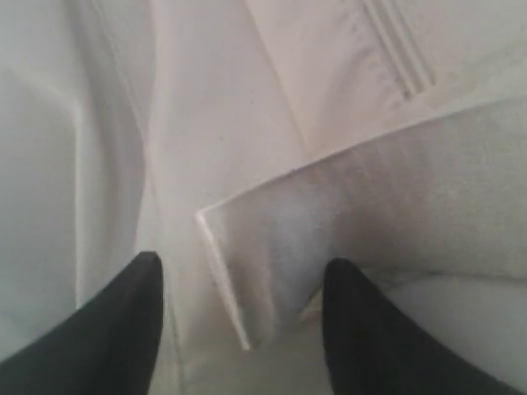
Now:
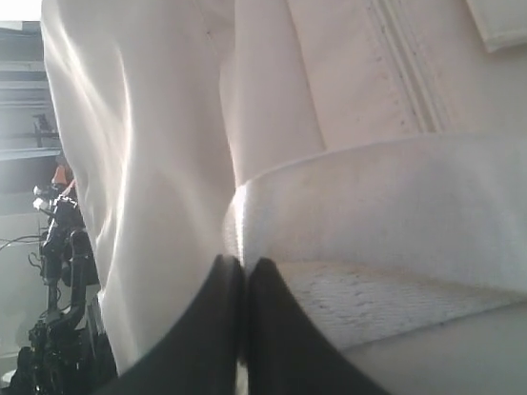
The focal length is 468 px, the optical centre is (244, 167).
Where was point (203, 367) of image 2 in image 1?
on the gripper
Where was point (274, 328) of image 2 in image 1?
on the gripper
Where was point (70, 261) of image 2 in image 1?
out of view
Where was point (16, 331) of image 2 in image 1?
out of view
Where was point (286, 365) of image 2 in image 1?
on the gripper
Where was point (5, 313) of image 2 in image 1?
out of view
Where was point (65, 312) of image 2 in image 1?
out of view
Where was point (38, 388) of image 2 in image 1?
out of view
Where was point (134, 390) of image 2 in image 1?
on the gripper
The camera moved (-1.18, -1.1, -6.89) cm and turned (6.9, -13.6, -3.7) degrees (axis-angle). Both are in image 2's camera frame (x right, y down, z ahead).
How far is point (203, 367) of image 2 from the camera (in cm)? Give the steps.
Same point in image 1: it moves with the camera, so can't triangulate
Depth ~ 7.0 cm
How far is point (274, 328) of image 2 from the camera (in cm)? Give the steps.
Same point in image 1: it moves with the camera, so can't triangulate
Depth ~ 8.3 cm
